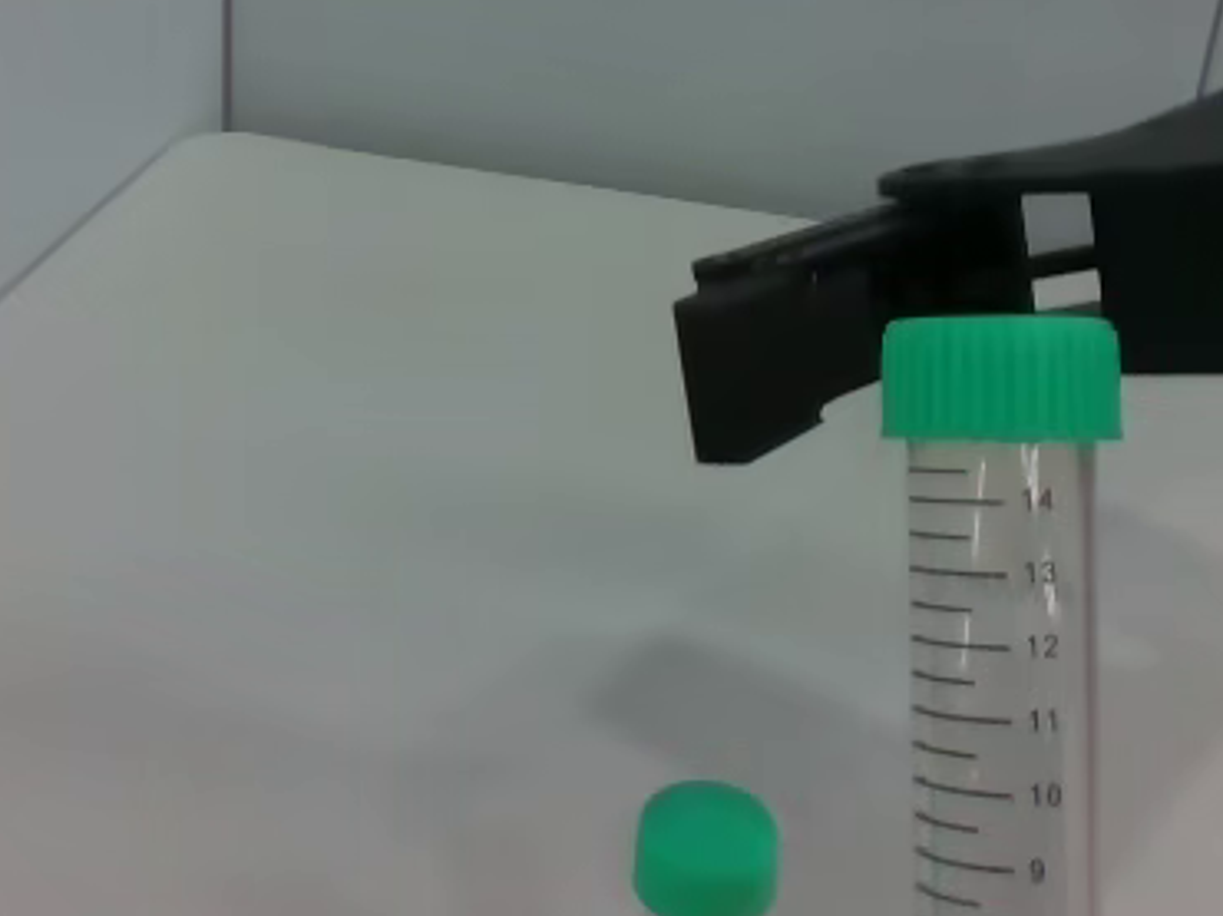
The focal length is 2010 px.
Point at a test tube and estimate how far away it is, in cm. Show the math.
Location: (705, 834)
Edges: (637, 860), (775, 874)
Span in the image = sqrt((775 - 637)^2 + (874 - 860)^2) = 139 px
Actual span ≈ 1.9 cm
Depth = focal length * actual span / span in the image = 2010 * 1.9 / 139 = 27.5 cm
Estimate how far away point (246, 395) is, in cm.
62.6
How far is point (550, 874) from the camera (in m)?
0.446
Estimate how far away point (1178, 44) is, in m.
0.748
